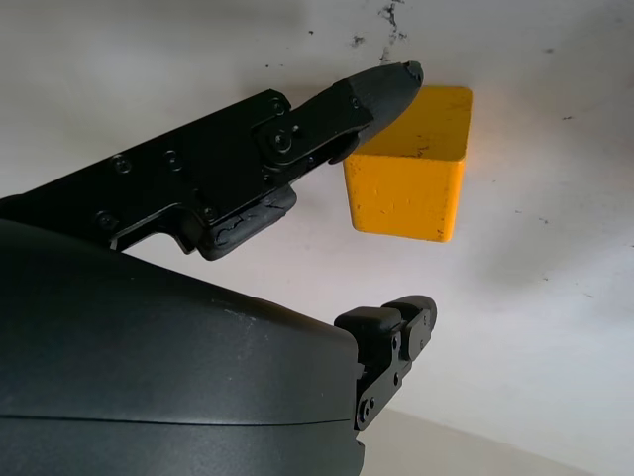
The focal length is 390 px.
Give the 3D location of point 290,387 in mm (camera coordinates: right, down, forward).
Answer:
(-7, 29, 77)

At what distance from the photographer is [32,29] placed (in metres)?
0.211

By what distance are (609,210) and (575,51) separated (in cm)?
8.8

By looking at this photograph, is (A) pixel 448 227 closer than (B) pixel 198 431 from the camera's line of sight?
No

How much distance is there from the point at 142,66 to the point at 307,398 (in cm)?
20.5

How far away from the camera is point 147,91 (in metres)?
0.223

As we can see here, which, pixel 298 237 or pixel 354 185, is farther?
pixel 298 237

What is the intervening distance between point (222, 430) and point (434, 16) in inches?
5.97

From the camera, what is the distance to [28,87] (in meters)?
0.249

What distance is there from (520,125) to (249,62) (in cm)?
12.9

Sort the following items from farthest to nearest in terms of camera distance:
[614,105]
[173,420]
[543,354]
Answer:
[543,354] > [614,105] > [173,420]

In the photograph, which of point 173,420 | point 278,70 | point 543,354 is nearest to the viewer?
point 173,420

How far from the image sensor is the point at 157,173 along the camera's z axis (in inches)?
3.05

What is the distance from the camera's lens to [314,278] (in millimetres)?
333

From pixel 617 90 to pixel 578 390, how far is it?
0.304m

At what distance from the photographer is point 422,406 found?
512 mm

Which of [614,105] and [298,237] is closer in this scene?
[614,105]

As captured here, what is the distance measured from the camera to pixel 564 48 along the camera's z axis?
0.140 meters

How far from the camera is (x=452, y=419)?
0.523 meters

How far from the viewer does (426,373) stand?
42.4cm

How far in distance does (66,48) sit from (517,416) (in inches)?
21.25

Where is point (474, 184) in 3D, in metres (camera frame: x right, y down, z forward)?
(0.078, -0.028, 0.203)

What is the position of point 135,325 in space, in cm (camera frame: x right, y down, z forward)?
(-2.8, 1.3, 5.6)
